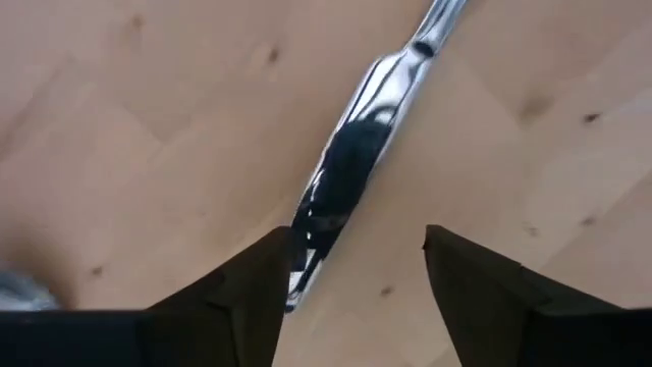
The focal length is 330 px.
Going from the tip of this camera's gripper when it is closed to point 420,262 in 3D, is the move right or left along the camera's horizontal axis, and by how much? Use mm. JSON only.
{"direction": "right", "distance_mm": 26}

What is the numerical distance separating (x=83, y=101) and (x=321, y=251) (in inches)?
4.14

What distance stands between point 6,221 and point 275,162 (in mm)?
108

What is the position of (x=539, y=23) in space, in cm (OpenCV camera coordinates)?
(7.6, -5.9, 11.8)

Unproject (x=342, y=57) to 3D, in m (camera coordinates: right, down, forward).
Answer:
(0.005, -0.047, 0.120)

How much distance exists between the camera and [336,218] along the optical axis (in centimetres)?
12.6

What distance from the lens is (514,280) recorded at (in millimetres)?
68

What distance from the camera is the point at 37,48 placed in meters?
0.12

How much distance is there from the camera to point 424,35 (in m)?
0.12

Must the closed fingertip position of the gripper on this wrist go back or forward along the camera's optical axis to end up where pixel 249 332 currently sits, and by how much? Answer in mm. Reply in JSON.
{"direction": "back", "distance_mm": 38}

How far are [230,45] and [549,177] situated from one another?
0.13 meters

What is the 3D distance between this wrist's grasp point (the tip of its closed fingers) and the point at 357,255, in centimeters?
2.2

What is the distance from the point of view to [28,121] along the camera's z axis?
12.2 centimetres

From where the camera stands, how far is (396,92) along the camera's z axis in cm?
11.9

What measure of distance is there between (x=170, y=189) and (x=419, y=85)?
10.1cm

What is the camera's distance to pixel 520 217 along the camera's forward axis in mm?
129

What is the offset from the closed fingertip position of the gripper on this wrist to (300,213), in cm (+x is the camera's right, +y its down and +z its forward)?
(-2.1, -0.9, 1.6)

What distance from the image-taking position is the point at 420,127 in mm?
123

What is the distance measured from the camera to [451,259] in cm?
8.6

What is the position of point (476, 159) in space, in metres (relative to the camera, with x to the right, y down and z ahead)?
(0.056, -0.010, 0.125)

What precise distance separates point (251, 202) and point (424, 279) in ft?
0.25

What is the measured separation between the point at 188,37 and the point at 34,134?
6.9cm
